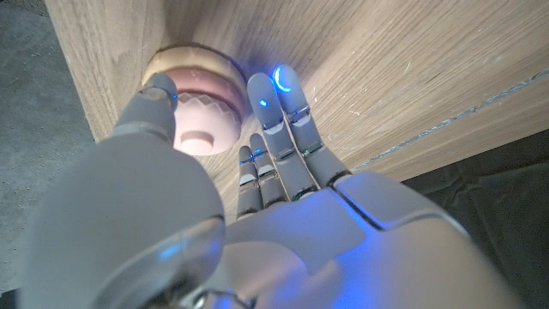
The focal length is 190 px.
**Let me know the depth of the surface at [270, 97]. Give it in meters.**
About 0.107 m.

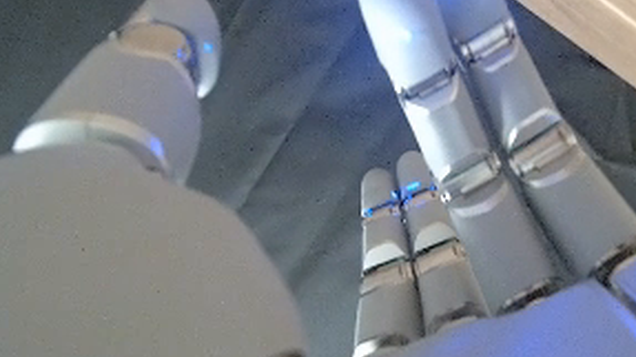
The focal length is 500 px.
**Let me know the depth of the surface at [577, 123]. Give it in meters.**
About 0.478 m.

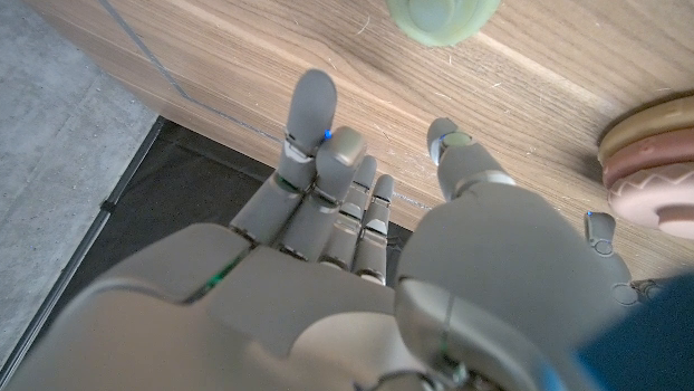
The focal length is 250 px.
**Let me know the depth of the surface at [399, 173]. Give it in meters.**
About 0.408 m.

